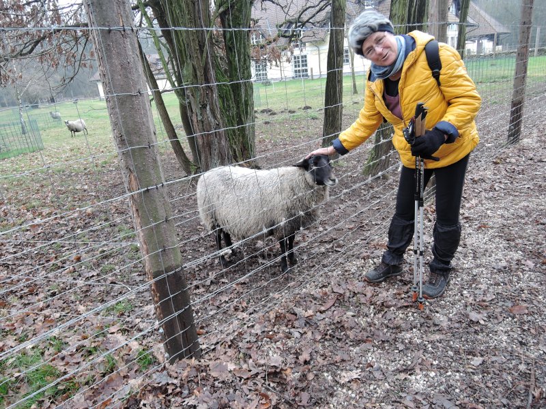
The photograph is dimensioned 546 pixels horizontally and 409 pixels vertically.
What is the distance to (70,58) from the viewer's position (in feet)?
25.5

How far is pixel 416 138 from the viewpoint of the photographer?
8.66 feet

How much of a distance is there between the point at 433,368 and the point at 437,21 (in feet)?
15.1

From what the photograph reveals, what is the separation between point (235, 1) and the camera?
5.42 meters

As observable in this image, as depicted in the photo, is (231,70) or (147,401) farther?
(231,70)

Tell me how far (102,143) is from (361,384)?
51.6 feet

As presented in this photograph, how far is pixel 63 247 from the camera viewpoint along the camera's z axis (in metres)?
5.70

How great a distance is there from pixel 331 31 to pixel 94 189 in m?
6.70

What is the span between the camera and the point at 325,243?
5145mm

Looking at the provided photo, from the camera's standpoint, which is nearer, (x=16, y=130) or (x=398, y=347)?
(x=398, y=347)

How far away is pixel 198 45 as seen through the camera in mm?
5043

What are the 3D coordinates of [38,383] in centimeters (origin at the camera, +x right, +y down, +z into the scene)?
(-199, 152, 291)

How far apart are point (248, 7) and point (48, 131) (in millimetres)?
20844

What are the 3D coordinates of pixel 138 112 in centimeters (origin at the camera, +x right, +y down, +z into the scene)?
(-88, -60, 225)

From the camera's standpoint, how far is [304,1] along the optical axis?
10.8 meters

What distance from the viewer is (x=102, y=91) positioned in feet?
7.61

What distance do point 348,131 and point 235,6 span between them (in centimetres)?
341

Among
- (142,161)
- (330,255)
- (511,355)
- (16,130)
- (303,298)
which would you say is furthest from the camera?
(16,130)

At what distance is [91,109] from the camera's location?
2.39 metres

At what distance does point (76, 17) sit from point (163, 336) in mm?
7326

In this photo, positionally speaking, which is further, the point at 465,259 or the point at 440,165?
the point at 465,259

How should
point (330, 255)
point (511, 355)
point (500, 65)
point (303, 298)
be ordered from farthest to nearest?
point (500, 65), point (330, 255), point (303, 298), point (511, 355)

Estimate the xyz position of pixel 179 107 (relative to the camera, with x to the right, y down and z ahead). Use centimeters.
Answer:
(-195, -204, 720)
